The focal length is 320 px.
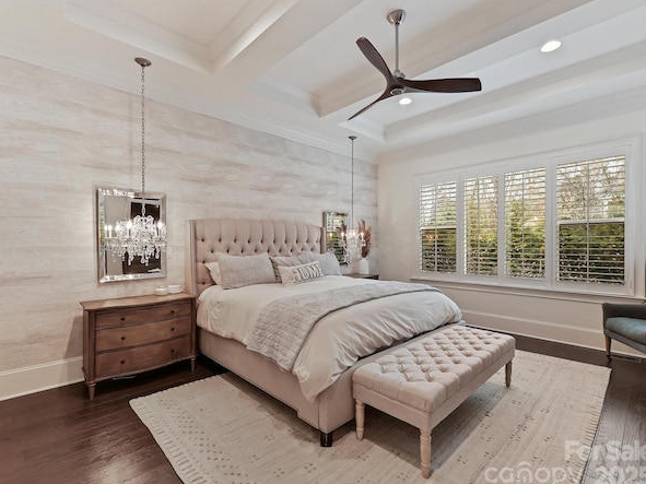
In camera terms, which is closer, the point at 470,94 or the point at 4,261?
the point at 4,261

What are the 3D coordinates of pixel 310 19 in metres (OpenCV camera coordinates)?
(-0.09, -1.71, 2.50)

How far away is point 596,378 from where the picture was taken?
3.06 meters

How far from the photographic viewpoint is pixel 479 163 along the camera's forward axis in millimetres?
4975

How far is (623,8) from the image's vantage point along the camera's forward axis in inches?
92.5

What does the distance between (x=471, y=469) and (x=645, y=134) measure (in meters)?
4.18

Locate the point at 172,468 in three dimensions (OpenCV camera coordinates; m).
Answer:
(-0.90, 1.35, 1.95)

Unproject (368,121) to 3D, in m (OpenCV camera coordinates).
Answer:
(0.74, -1.91, 5.15)

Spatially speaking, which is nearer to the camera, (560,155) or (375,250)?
(560,155)

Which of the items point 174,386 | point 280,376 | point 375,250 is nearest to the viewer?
point 280,376

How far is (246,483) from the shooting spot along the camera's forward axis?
1.83m

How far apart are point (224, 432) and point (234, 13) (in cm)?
332

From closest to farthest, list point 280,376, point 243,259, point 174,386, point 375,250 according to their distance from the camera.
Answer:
point 280,376, point 174,386, point 243,259, point 375,250

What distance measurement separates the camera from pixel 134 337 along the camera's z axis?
3029mm

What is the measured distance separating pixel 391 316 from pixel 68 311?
9.83 feet

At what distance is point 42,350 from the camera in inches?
117

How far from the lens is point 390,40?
3.15m

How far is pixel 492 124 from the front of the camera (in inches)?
183

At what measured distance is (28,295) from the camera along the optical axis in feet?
9.57

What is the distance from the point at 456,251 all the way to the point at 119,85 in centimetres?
502

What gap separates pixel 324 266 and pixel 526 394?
257 cm

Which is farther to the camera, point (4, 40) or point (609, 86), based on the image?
point (609, 86)

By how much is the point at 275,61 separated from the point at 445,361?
2.96m
